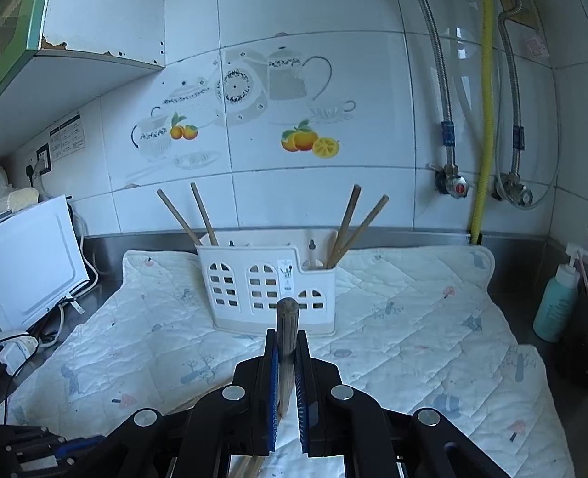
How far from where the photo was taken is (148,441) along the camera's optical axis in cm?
5.0

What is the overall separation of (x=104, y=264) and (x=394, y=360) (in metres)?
0.736

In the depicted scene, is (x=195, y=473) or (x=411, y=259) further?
(x=411, y=259)

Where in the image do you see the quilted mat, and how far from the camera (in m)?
[421, 323], 0.396 m

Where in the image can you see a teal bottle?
(556,299)

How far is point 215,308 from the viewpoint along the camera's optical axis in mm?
411

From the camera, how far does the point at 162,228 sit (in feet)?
1.926

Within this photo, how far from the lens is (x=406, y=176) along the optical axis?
1.504 feet

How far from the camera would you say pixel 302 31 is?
0.400 metres

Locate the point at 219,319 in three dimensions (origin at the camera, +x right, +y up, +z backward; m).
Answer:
(-0.116, -0.124, -0.417)

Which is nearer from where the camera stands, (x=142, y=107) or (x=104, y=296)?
(x=142, y=107)

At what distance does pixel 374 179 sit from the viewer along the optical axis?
1.550 feet

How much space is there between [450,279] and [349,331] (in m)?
0.226

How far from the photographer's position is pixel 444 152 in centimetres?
42.8

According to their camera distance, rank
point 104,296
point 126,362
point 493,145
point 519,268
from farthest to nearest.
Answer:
point 104,296 → point 519,268 → point 493,145 → point 126,362

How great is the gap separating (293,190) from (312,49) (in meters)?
0.263

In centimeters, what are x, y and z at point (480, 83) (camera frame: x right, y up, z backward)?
(33.0, 28.5, -36.5)

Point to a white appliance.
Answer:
[22,260]

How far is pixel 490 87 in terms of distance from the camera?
1.036 ft

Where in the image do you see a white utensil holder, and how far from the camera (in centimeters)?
(266, 285), 37.4 centimeters

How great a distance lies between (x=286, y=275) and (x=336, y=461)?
233 mm
